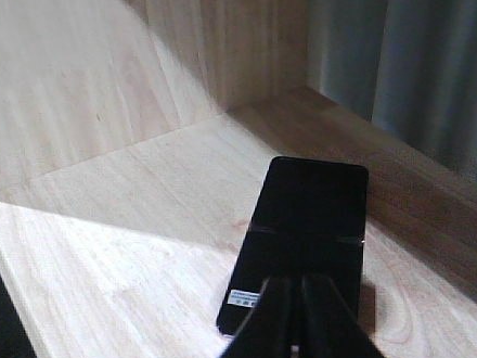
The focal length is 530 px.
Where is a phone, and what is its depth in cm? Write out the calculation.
Pixel: (307, 229)
Opposite edges: (243, 244), (362, 255)
Span in pixels = sqrt((362 - 243)**2 + (255 - 244)**2) = 120 px
Physical span ~ 7.5 cm
Depth = focal length * physical span / span in pixels = 530 * 7.5 / 120 = 33.1 cm
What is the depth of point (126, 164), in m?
0.416
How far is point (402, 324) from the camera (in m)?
0.297
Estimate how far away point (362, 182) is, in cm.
39.4
